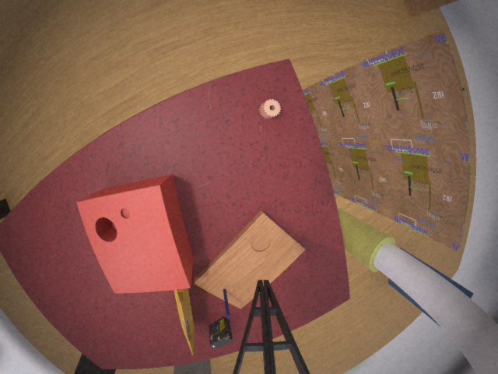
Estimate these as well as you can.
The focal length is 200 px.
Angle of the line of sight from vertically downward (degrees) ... 16
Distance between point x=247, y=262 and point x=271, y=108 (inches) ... 9.1
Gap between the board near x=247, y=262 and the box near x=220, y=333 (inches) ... 1.7
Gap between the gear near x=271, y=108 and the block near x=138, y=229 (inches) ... 5.8
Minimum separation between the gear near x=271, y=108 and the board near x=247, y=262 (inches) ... 5.3
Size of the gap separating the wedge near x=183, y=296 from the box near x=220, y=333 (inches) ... 1.2
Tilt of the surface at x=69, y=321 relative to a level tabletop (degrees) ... 0
